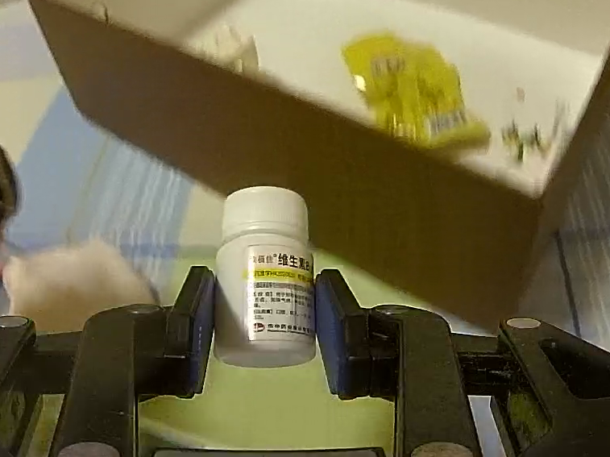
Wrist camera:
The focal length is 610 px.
For grasp planning: is the width of the small white pill bottle less than 4.4 cm? yes
Toward the small white pill bottle at (x=263, y=259), how far does the white cap at (x=272, y=209) need to go in each camera direction: left/right, up/down, forward/back? [cm] Use signs: + is right and up and forward. (-0.2, -1.1, -0.9)
